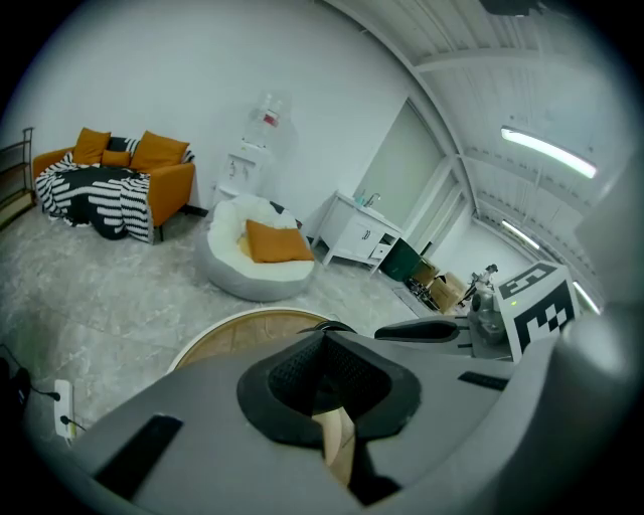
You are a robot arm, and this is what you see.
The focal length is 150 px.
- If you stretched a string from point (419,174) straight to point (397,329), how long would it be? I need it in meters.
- 3.10 meters
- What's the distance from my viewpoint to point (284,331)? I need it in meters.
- 0.43 meters
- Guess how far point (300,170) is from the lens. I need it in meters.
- 1.52 meters
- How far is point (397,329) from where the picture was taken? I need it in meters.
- 0.16 meters
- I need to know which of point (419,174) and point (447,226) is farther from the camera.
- point (447,226)
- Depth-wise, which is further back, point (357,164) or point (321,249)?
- point (321,249)
